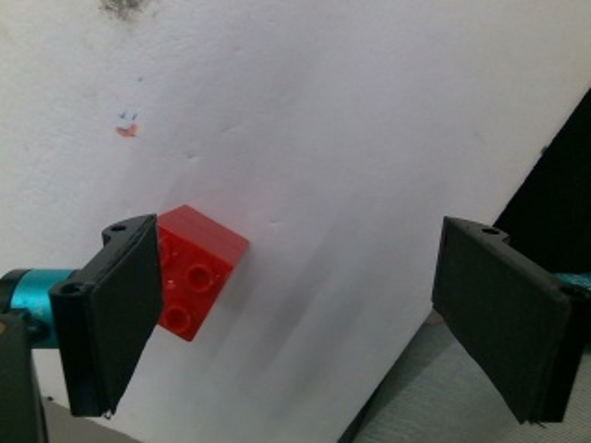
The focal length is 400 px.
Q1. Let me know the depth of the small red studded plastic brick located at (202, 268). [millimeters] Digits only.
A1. 124

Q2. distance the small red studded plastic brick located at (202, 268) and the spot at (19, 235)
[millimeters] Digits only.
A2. 104

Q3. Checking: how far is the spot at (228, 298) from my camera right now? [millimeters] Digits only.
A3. 167

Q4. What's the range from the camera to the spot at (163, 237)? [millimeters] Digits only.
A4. 125

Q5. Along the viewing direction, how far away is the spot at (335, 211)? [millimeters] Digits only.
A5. 160

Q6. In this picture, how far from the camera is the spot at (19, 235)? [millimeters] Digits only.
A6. 167

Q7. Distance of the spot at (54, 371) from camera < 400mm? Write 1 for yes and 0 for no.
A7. 1

